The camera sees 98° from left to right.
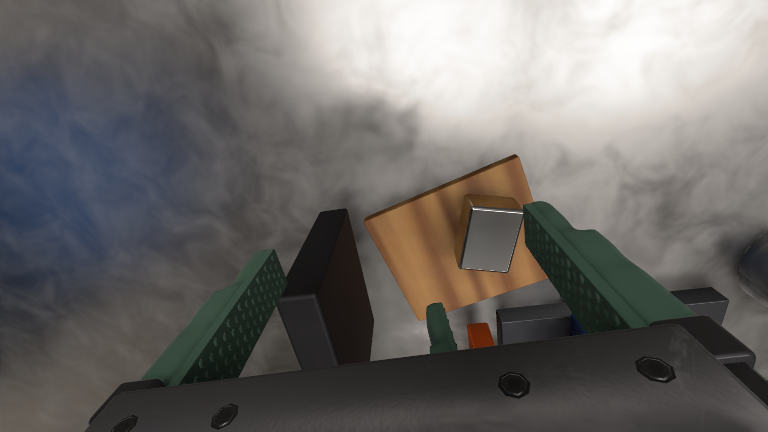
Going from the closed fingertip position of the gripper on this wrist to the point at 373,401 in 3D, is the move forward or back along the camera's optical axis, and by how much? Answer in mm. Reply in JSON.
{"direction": "back", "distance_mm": 96}

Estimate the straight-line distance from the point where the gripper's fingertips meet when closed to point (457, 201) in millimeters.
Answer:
227

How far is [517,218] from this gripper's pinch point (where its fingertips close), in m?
0.22

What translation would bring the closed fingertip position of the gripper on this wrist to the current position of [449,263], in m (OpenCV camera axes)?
(0.072, 0.043, 0.247)

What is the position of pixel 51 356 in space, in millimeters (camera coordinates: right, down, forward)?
(-516, 218, 521)

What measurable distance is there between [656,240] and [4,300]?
86.2 centimetres

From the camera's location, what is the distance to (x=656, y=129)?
0.34 meters

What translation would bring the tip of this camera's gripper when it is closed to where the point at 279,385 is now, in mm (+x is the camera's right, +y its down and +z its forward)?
(-26, 18, -88)

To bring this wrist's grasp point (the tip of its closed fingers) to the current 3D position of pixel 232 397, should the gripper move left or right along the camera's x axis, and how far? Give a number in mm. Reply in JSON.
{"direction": "left", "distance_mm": 35}

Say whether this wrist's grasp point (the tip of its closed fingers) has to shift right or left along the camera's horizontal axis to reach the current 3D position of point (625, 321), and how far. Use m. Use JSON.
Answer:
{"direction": "right", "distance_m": 0.049}

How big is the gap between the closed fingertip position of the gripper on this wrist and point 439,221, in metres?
0.23

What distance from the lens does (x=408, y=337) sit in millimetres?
471

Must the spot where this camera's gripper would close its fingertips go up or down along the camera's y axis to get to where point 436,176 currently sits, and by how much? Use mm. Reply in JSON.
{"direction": "up", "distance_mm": 57}

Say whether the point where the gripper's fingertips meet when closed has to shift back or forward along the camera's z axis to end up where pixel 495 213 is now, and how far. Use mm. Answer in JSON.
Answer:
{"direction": "forward", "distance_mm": 176}

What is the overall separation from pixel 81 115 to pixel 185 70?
0.13m

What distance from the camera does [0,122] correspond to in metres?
0.36

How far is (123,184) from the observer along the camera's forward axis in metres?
0.39

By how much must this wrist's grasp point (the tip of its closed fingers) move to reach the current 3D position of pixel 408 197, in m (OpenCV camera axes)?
(0.022, -0.035, 0.229)

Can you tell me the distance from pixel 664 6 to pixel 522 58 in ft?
0.40

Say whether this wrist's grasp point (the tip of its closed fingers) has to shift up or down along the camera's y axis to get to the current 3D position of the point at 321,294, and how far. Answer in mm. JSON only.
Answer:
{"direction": "down", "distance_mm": 35}
